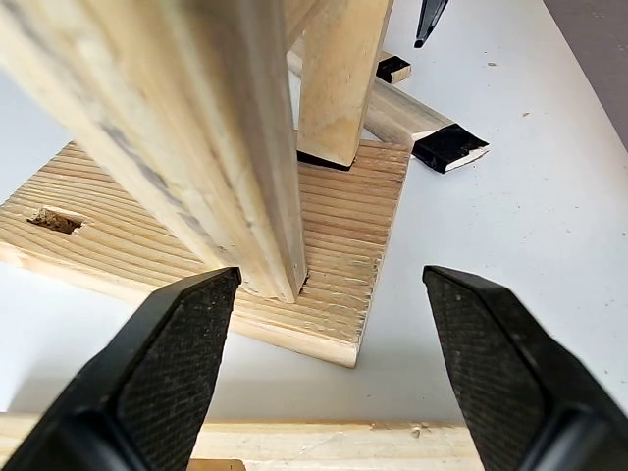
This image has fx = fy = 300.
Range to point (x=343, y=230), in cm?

16.3 cm

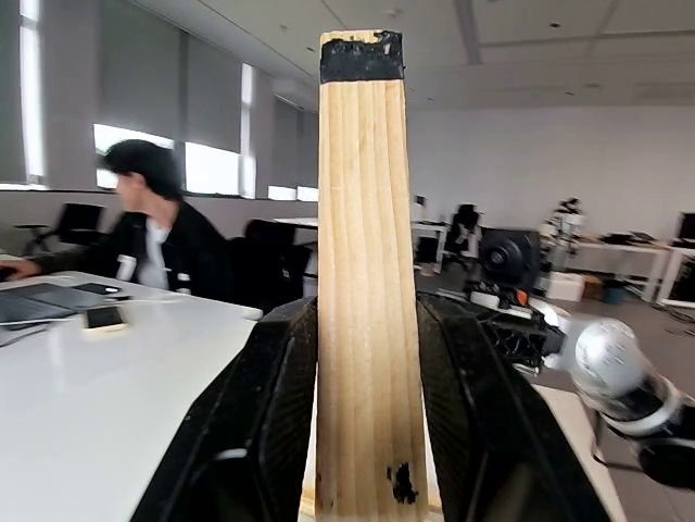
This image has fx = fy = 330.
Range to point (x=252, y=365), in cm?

6.2 cm

